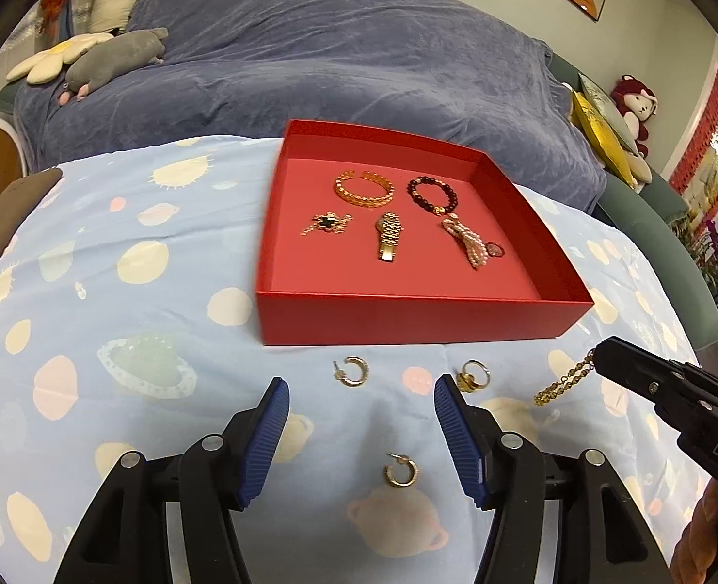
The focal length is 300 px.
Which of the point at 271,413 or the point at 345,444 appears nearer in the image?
the point at 271,413

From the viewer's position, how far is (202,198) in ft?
0.793

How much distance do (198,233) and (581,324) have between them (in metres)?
0.368

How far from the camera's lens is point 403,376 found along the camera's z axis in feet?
0.571

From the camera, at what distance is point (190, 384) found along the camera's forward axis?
14.1cm

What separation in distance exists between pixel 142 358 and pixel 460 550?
0.691ft

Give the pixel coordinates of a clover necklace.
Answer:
[326,223]

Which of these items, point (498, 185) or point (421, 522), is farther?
point (498, 185)

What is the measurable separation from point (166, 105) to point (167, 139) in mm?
101

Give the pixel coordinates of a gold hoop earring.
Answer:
(400,469)

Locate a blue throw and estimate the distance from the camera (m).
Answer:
(361, 79), 0.683 m

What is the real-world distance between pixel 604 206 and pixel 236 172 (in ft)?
4.170

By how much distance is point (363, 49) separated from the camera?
82.7 cm

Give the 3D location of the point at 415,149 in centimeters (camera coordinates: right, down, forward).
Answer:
(6.5, -16.8, 32.0)

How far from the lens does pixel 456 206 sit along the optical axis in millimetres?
312

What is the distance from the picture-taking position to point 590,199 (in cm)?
88.9

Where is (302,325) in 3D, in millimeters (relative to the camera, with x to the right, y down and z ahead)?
(-30, 17, 156)

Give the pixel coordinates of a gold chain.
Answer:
(563, 382)

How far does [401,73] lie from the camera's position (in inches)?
32.62

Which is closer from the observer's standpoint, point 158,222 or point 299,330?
point 299,330

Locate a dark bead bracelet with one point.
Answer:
[431, 190]

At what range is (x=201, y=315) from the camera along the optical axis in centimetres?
17.0

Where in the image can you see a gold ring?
(472, 376)
